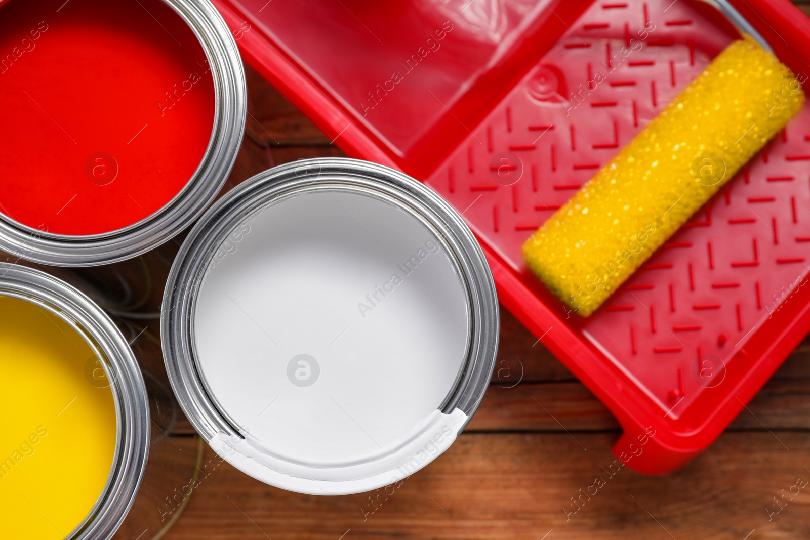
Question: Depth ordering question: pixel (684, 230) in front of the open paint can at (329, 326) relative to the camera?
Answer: no

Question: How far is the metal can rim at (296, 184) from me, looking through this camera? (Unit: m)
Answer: ~0.264 m

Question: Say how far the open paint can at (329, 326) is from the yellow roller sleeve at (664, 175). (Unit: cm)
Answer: ~15.2 cm

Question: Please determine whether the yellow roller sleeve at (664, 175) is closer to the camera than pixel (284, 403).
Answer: no

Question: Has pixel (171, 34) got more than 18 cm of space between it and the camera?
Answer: yes

